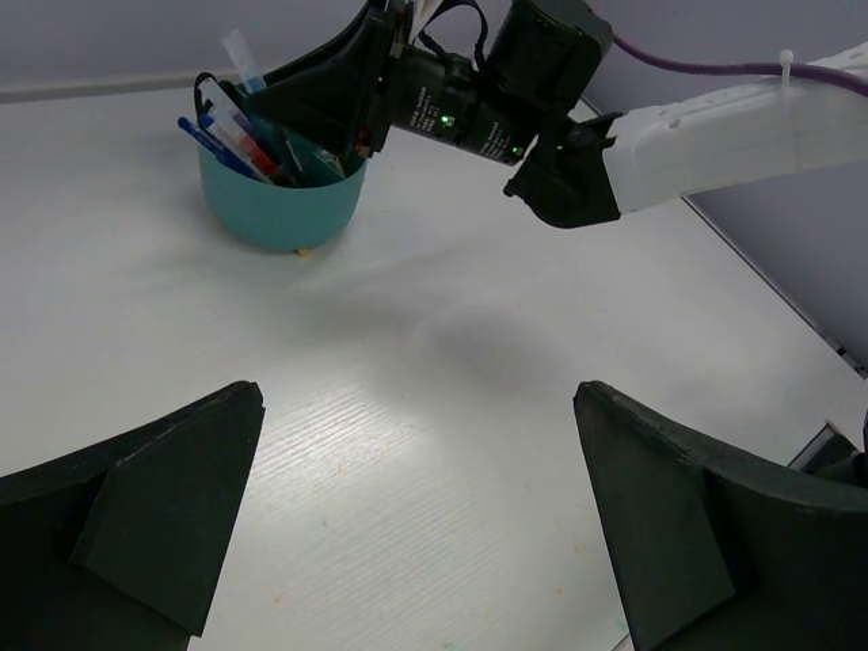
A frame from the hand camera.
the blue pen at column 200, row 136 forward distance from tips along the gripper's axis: 11.1 inches
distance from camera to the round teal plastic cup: 17.6 inches
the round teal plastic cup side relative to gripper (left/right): Left
